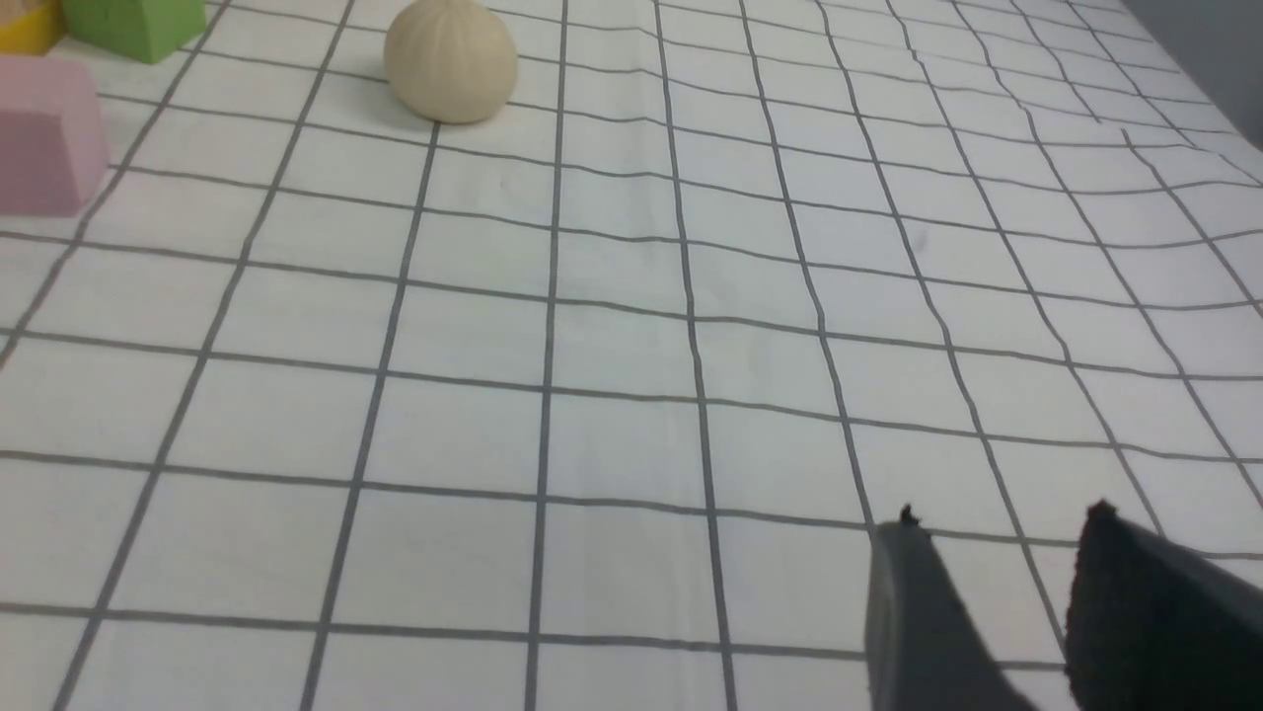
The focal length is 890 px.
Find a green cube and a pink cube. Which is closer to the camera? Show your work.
Green cube: at (129, 36), depth ≈ 34.0 cm
Pink cube: at (54, 156), depth ≈ 26.7 cm
Comparison: 26.7 < 34.0
Closer: pink cube
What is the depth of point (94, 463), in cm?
22.6
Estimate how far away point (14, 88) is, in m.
0.262
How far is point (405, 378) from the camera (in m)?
0.264
